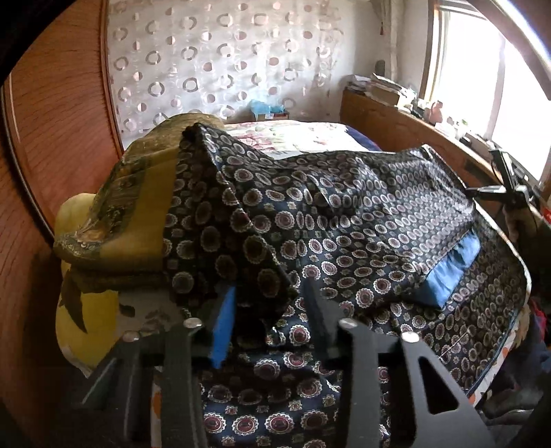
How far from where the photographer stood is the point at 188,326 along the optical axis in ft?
0.238

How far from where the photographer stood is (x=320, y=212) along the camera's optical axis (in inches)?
7.93

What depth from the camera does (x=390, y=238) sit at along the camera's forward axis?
20.9 centimetres

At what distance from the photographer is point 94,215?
0.175 meters

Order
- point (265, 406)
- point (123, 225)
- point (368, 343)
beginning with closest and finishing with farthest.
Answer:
point (368, 343) < point (265, 406) < point (123, 225)

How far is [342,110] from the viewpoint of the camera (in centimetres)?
189.4

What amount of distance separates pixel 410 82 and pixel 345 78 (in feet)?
2.224

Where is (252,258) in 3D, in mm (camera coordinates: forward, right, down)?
(127, -11, 15)

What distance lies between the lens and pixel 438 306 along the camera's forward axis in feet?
0.478

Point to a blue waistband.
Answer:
[455, 269]

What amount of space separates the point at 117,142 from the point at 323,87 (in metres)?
1.852

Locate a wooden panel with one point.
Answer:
(52, 121)

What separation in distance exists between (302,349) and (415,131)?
1722 millimetres

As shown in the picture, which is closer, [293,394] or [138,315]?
[293,394]

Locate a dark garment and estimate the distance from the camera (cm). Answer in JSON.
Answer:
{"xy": [344, 221], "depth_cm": 21.9}

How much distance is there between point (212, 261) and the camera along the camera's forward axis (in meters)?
0.135

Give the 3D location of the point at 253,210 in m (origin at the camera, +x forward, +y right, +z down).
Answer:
(0.154, -0.012, -0.016)

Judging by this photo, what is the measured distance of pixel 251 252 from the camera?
0.418 ft

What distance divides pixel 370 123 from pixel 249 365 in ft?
6.741

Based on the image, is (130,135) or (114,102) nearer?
(114,102)
